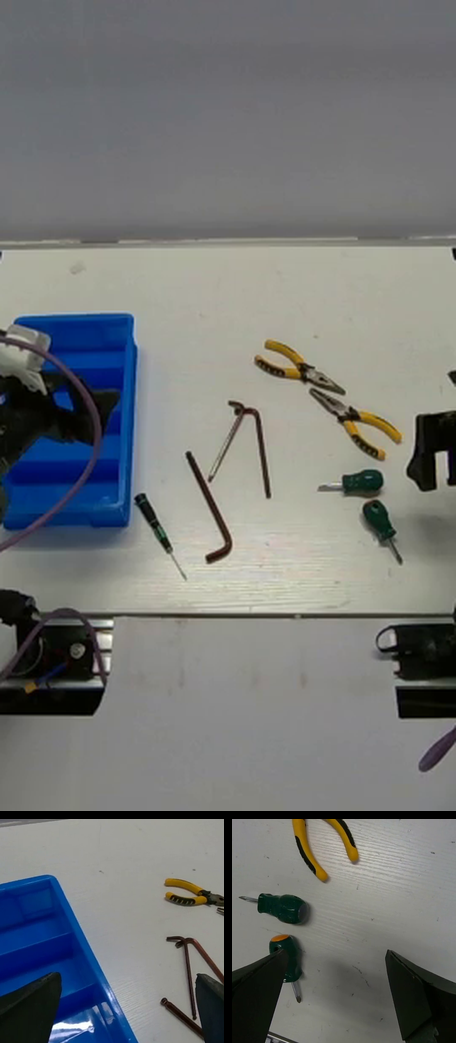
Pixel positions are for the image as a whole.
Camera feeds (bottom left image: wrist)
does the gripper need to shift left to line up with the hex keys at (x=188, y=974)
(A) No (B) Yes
(A) No
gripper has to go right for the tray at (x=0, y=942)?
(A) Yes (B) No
(B) No
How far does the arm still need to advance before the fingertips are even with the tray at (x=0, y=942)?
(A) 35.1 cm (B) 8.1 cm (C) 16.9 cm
(C) 16.9 cm
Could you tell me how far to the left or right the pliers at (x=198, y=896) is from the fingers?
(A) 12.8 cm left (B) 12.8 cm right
(B) 12.8 cm right
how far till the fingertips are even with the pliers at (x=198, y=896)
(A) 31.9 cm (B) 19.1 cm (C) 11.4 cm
(A) 31.9 cm
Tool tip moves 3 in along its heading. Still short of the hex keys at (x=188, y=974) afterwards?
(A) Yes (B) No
(A) Yes
